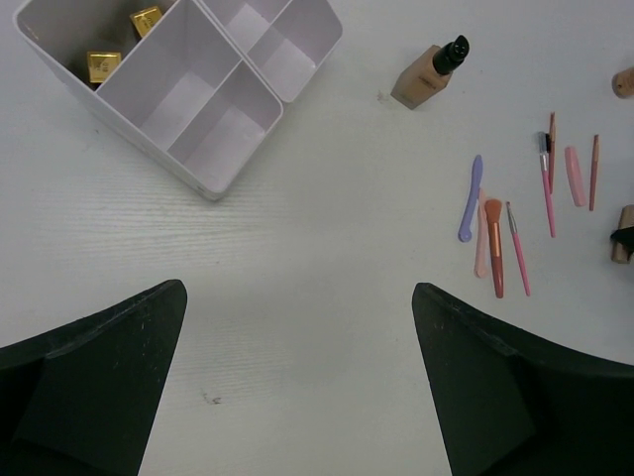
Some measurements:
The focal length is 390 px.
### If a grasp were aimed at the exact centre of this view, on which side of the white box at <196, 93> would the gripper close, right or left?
right

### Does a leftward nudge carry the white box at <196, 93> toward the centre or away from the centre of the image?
away from the centre

